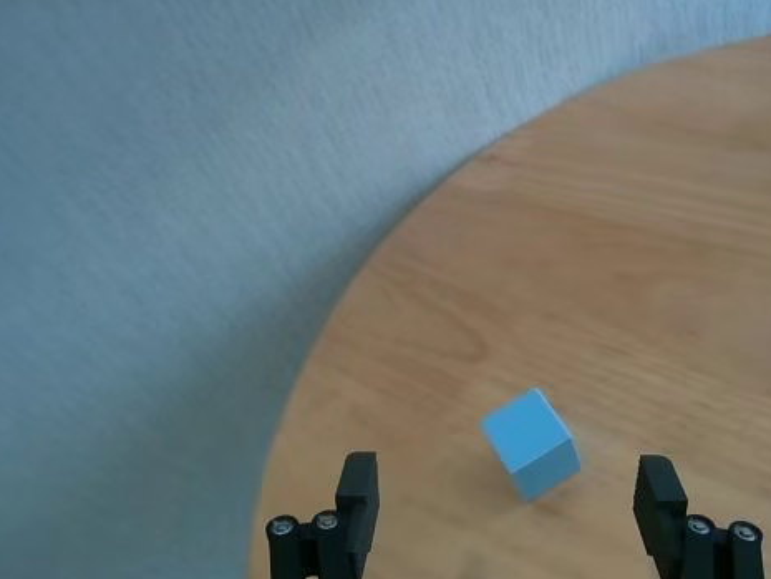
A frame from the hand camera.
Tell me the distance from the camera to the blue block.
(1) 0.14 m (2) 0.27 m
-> 2
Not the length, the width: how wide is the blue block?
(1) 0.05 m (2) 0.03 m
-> 2
